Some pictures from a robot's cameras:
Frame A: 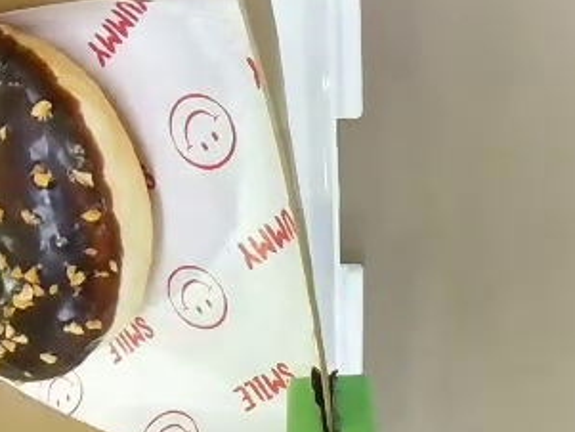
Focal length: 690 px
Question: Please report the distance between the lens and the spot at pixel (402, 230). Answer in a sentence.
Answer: That's 17.9 inches.

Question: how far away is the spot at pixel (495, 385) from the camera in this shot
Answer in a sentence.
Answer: That's 19.6 inches.

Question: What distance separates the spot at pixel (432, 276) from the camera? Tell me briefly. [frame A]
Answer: Depth: 18.4 inches.

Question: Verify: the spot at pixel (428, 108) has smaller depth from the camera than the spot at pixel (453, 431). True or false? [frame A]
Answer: True

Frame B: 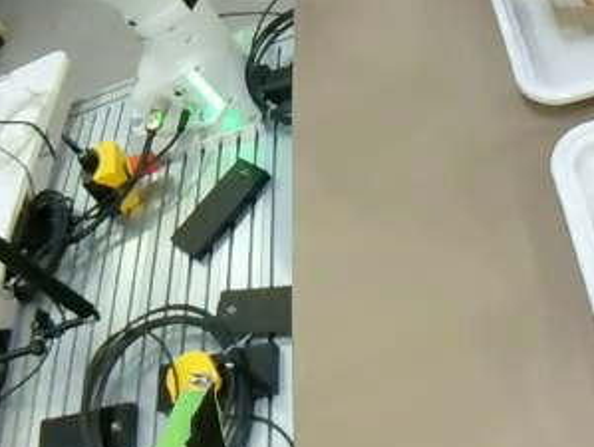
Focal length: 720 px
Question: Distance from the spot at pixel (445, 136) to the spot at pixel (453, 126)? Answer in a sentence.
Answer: They're about 0.5 inches apart.

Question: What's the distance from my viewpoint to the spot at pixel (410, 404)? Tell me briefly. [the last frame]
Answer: Roughly 21.4 inches from the viewpoint.

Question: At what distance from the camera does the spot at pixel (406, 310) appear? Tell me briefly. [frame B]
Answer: Approximately 23.3 inches.

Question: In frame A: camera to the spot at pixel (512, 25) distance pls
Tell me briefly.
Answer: About 15.6 inches.

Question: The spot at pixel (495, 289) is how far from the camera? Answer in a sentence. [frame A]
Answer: It's about 18.3 inches away.

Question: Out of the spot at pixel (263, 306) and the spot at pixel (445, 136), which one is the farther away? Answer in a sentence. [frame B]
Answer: That would be the spot at pixel (263, 306).

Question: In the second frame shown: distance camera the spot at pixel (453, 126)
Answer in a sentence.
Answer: The depth is 26.7 inches.

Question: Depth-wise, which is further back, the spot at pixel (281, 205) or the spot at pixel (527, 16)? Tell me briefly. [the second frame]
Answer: Farther: the spot at pixel (281, 205)

